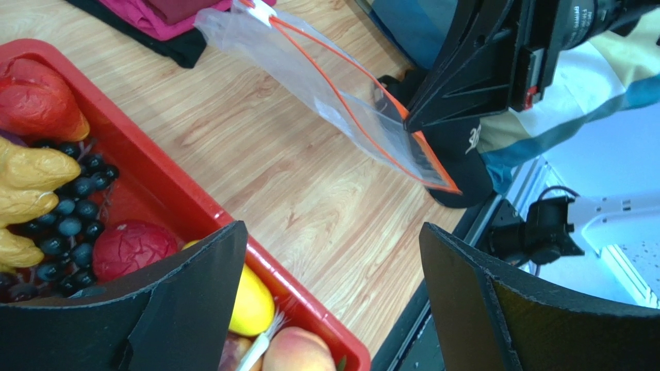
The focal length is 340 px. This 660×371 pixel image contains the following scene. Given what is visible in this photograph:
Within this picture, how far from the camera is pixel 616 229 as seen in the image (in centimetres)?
41.8

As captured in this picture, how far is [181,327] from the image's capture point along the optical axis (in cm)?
8.6

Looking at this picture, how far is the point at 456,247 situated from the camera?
0.11m

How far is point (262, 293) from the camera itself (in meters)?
0.33

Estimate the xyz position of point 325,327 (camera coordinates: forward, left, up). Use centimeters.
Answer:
(33.4, 0.9, -14.0)

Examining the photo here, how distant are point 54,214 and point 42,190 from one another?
0.111 feet

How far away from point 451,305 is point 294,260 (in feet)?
1.07

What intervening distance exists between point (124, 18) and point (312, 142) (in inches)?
10.38

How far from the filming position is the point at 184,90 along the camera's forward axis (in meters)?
0.41

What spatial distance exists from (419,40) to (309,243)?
15.76 inches

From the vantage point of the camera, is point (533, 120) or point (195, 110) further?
point (533, 120)

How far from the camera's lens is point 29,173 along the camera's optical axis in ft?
0.81

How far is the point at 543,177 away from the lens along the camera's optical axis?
737 mm

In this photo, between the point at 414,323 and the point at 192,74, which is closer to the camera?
the point at 192,74

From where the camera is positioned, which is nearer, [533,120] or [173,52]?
[173,52]

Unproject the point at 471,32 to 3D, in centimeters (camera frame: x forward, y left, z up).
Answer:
(23.0, -9.5, 10.9)

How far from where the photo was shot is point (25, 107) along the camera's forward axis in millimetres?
248
